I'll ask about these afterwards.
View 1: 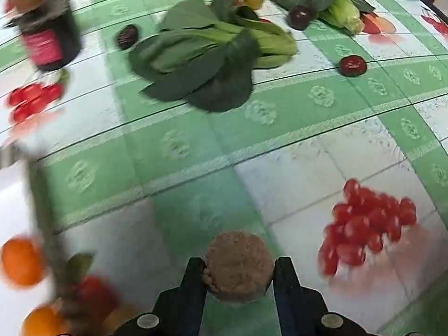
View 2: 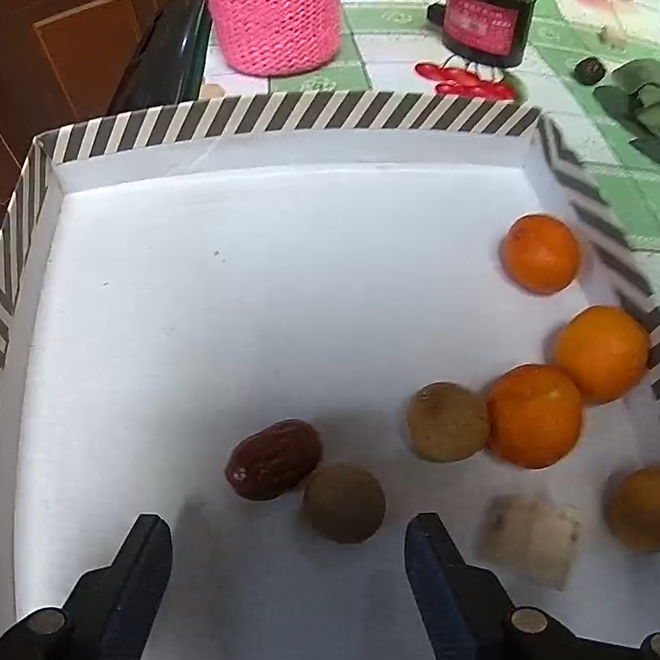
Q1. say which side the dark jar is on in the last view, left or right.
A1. right

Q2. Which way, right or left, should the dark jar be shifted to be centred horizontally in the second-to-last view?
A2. right

